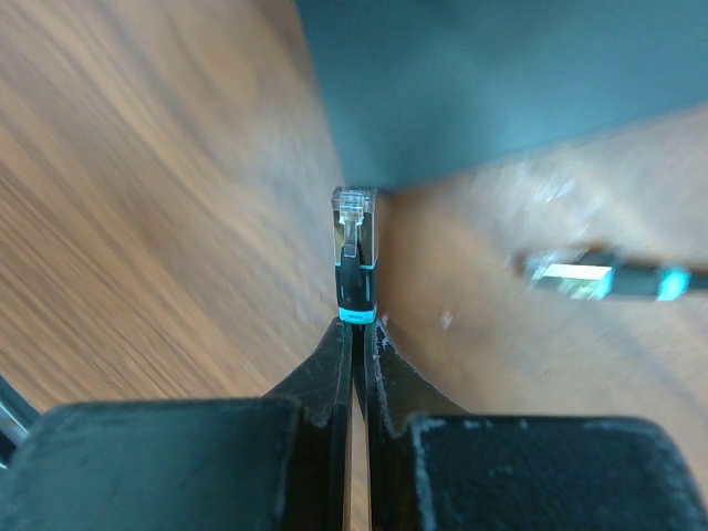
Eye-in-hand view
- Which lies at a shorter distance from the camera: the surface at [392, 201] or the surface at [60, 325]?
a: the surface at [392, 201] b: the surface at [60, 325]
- a: the surface at [392, 201]
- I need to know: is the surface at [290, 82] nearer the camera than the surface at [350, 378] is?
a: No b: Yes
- a: No
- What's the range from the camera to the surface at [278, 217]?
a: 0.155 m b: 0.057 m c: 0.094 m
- a: 0.155 m
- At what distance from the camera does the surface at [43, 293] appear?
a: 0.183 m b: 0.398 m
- a: 0.183 m
